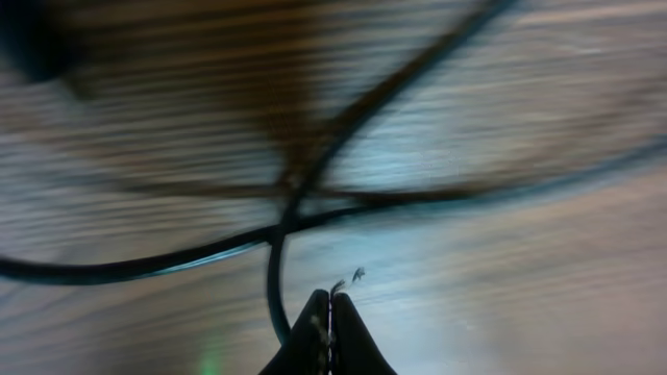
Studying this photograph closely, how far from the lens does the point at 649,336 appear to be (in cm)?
17.2

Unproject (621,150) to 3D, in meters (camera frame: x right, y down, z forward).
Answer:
(0.078, -0.010, 0.090)

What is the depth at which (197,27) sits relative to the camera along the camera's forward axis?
65mm

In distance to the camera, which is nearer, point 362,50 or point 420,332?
point 362,50

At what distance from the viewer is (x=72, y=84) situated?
0.071 m

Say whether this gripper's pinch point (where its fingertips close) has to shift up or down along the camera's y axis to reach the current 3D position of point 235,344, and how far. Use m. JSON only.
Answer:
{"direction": "down", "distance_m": 0.038}

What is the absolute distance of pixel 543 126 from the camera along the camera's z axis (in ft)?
0.276

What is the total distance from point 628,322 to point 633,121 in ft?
0.425

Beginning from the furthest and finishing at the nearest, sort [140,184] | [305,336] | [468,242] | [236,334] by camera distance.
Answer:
[236,334], [468,242], [140,184], [305,336]

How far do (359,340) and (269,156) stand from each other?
48 millimetres

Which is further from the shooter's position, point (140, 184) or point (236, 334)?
point (236, 334)

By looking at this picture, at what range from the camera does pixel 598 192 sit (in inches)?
3.97

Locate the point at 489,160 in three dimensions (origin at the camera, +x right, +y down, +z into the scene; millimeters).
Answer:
(42, -7, 91)

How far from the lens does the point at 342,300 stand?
8.5 cm

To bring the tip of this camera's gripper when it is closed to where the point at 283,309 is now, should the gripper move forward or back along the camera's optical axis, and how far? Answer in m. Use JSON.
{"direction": "forward", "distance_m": 0.042}

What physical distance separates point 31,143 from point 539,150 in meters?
0.127

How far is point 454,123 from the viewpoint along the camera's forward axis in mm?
82

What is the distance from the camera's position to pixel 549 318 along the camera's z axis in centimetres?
15.4

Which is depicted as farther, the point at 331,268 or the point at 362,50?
the point at 331,268

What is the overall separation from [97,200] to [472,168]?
0.341ft

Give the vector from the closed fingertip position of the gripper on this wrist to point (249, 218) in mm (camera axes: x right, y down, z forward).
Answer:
(-24, -25, 5)

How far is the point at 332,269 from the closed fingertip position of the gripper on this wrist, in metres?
0.025

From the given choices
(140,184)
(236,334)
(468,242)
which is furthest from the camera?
(236,334)

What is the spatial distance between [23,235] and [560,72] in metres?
0.152

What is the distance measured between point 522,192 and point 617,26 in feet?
0.151

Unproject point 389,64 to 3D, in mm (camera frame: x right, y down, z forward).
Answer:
(12, -26, 71)

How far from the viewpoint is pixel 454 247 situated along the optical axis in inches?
4.52
